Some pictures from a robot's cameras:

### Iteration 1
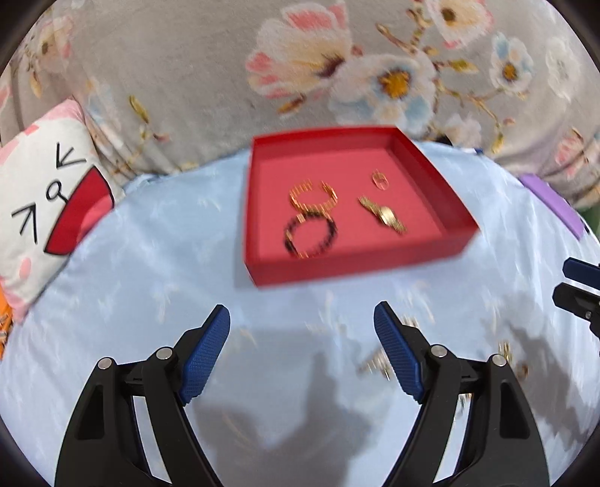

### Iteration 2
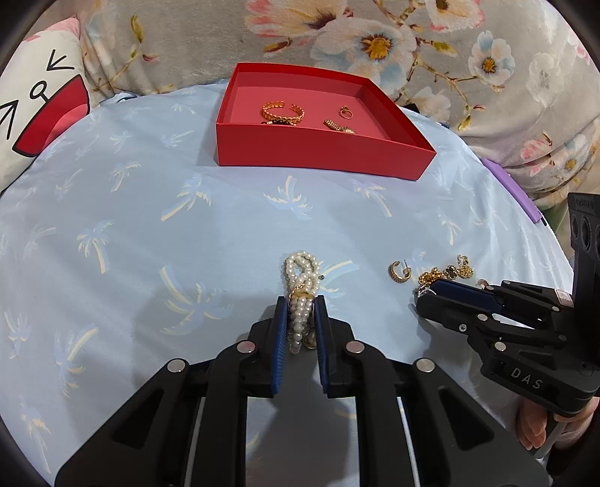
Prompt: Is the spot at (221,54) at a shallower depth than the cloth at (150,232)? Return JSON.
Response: {"value": false}

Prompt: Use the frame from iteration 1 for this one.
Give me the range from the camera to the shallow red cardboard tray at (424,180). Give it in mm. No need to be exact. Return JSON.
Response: {"value_mm": 286}

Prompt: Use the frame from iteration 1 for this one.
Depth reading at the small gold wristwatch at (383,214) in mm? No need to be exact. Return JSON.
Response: {"value_mm": 264}

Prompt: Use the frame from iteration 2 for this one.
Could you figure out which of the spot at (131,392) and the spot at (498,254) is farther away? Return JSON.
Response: {"value": "spot at (498,254)"}

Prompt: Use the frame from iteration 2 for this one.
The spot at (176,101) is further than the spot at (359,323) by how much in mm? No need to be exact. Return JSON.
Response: {"value_mm": 149}

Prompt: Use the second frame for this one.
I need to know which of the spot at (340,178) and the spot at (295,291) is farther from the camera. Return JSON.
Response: {"value": "spot at (340,178)"}

